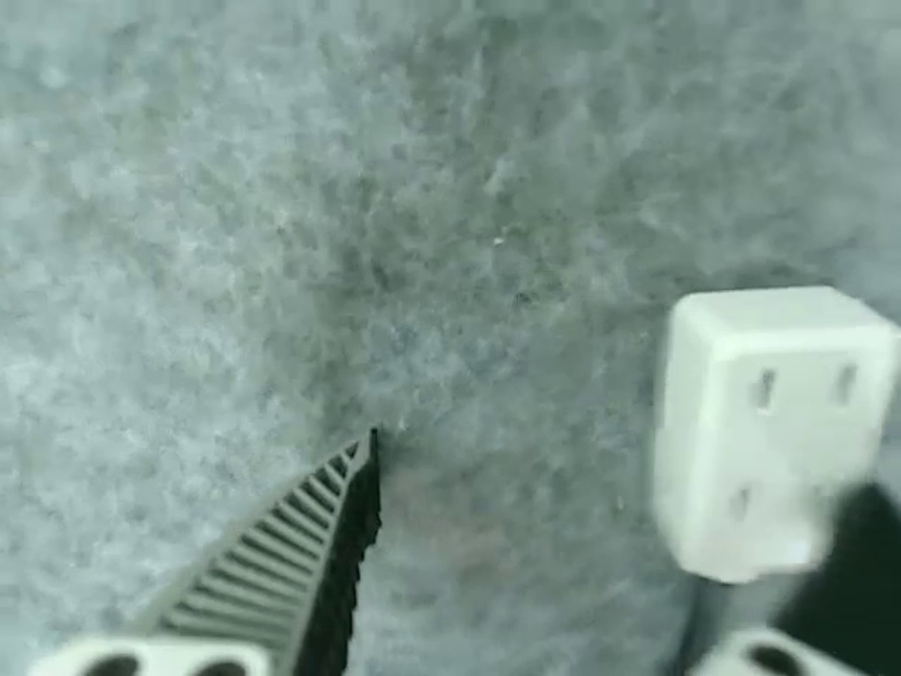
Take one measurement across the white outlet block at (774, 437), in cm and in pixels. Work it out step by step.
Actual size ≈ 4.6 cm
Edge pixels: (767, 571), (782, 289)
Size in pixels = √((782 - 767)² + (571 - 289)²) = 282 px
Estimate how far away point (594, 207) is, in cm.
9.5
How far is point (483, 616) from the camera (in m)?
0.12
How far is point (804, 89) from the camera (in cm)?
8.8
